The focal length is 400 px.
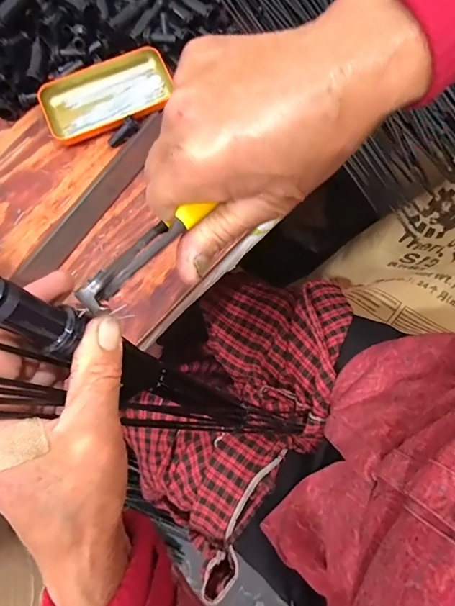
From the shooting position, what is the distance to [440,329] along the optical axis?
2.935ft

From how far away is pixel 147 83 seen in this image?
0.47 meters

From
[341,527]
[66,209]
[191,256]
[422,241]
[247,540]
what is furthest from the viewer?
[422,241]

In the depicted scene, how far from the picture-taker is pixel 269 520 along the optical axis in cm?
48.3

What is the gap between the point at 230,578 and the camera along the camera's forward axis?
1.776 feet

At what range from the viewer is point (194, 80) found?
0.17m

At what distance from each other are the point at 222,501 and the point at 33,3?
2.064ft

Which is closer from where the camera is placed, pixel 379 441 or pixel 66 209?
pixel 379 441

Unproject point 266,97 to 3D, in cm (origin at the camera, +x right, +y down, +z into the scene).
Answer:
(1.6, -8.3, 16.4)

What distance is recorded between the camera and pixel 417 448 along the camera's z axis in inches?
11.22

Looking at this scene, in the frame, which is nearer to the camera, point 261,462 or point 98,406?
point 98,406

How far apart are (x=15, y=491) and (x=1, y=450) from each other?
0.062ft

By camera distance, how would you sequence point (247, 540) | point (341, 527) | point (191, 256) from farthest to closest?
point (247, 540)
point (341, 527)
point (191, 256)

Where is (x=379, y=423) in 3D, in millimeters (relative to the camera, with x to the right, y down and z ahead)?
(152, 120, 403)

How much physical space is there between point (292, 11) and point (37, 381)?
48.4 centimetres

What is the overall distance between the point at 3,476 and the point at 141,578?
0.303 ft

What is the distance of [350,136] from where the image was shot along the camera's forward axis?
0.17 meters

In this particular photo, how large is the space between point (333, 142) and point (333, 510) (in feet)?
1.15

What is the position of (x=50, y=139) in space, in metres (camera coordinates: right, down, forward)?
(-0.201, -0.186, 0.460)

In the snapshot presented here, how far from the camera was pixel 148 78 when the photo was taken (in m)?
0.47

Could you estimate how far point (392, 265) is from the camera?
73.5 cm

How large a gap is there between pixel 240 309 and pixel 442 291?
1.644 feet

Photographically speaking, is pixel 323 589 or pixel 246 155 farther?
pixel 323 589
